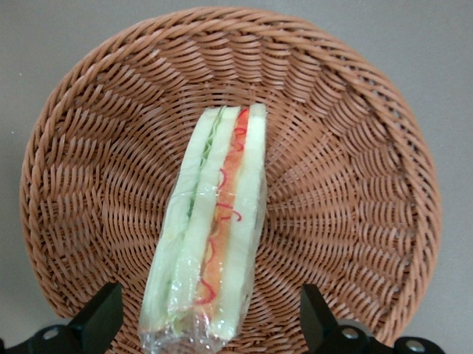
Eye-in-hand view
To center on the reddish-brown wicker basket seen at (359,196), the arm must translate right.
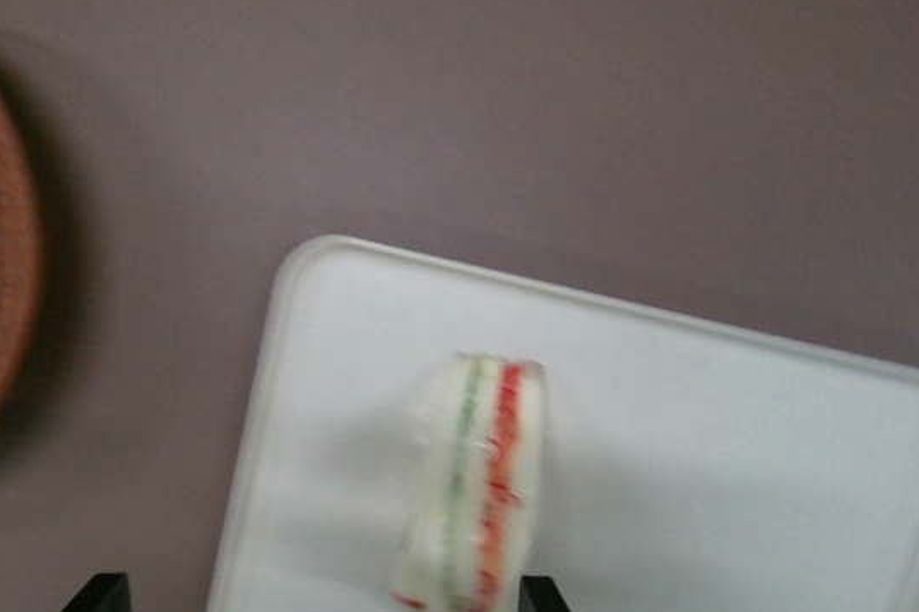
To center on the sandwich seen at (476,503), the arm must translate right.
